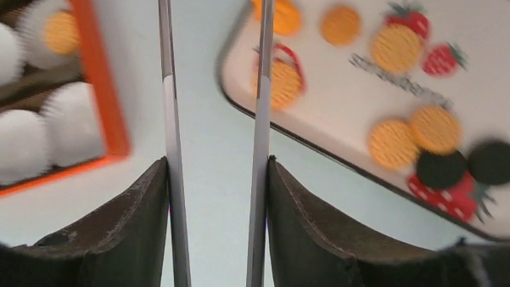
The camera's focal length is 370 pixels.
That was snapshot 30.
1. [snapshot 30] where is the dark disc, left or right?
Right.
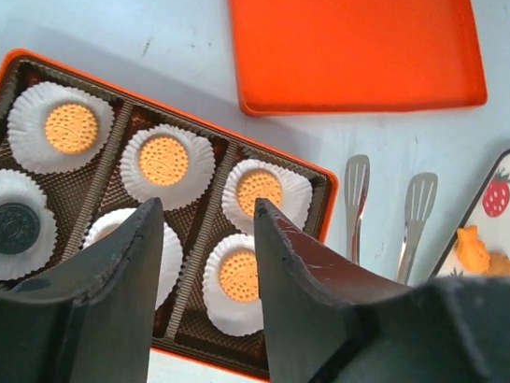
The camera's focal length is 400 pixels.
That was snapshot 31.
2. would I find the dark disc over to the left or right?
Left.
